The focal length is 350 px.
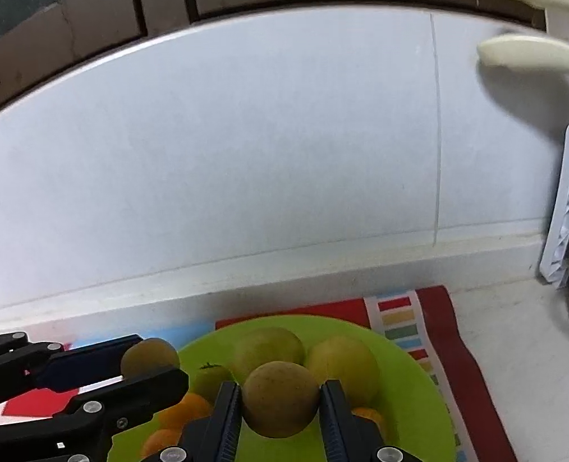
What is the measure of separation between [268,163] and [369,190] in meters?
0.081

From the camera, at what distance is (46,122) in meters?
0.217

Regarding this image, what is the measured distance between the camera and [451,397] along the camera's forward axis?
19.6 cm

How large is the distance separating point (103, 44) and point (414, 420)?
384 millimetres

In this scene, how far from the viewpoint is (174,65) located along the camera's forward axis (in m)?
0.214

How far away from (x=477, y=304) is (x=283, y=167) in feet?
0.687

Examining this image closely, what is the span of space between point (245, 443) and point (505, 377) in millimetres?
196

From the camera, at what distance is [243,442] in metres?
0.190

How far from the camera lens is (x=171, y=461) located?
67 mm

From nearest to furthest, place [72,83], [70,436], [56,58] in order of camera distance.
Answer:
[70,436] → [72,83] → [56,58]

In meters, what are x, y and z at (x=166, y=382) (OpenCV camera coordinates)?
(-0.049, 0.060, 0.125)

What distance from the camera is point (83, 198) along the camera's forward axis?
250 mm

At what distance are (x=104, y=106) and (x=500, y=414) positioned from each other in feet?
1.166

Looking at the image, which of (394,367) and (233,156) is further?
(233,156)

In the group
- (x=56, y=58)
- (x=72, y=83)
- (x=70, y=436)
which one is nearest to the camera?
(x=70, y=436)

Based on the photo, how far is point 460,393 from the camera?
0.645ft

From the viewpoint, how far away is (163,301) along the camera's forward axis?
281mm

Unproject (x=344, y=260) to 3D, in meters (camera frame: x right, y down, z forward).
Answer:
(0.050, 0.024, 0.285)

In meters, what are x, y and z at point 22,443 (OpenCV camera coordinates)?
(-0.080, 0.059, 0.067)

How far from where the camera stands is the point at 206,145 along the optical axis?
243mm

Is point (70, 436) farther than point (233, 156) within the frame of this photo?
No

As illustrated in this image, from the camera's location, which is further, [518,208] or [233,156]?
[518,208]

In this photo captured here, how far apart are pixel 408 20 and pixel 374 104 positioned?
0.238 feet
